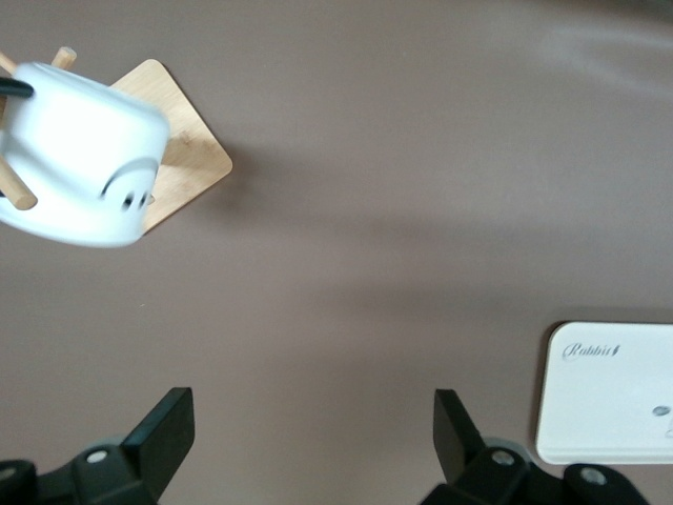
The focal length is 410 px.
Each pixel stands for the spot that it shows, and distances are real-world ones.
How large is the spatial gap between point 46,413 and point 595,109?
2.785 ft

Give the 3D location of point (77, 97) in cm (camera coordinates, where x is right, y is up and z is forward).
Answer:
(-14.8, 9.0, 22.7)

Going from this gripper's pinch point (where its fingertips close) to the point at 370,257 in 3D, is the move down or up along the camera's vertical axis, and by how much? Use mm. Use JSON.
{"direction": "up", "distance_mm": 62}

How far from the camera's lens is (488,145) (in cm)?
54.4

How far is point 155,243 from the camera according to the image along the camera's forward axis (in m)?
0.525

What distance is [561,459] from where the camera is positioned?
611mm

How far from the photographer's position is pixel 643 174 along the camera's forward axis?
0.568m

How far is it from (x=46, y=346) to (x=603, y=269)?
773 mm

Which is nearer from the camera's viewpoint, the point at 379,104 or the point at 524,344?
the point at 379,104

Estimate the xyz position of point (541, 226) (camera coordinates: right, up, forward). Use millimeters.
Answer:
(281, 42, 566)

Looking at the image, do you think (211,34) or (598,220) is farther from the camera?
(598,220)

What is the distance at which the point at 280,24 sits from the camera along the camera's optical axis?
50.2cm

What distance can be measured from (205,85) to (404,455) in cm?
57.6

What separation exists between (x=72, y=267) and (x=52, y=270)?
0.083 feet

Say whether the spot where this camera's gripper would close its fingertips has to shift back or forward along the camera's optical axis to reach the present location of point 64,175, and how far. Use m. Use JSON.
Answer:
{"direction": "forward", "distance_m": 0.066}

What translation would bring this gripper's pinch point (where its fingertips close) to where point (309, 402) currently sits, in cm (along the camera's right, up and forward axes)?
(-3.2, -14.2, 40.9)

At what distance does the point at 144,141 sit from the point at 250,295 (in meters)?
0.319

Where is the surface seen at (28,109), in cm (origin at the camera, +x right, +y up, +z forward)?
(-17.2, 8.1, 22.3)

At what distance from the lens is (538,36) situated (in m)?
0.530

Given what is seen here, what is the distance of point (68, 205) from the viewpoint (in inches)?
9.23

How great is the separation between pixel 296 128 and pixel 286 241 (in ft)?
0.476

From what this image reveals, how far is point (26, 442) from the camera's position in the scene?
54.6cm

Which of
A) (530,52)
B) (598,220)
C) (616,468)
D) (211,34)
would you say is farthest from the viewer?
(616,468)

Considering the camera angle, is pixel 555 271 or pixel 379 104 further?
pixel 555 271

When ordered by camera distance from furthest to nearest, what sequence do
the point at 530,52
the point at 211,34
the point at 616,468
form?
the point at 616,468
the point at 530,52
the point at 211,34

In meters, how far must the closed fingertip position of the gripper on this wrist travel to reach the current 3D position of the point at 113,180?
0.184

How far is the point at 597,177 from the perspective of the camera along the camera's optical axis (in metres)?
0.563
